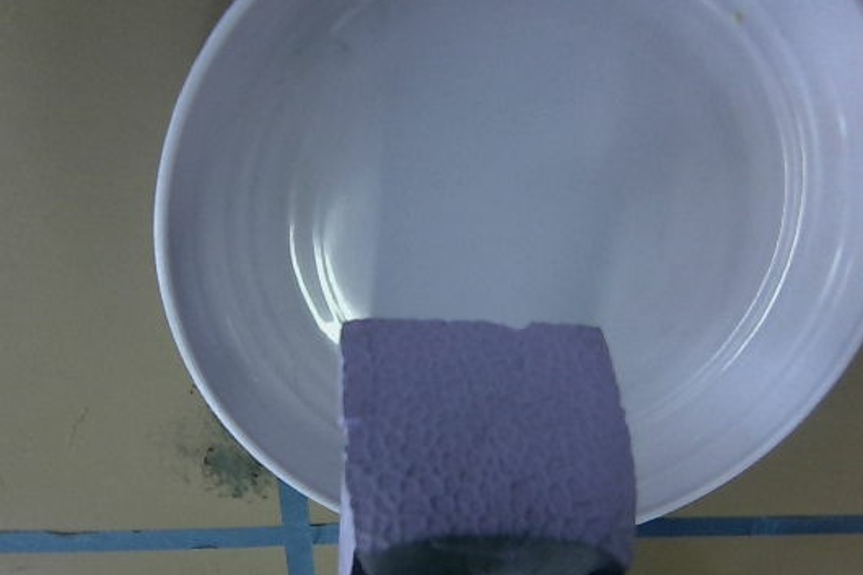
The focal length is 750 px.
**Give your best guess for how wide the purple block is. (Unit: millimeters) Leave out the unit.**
55

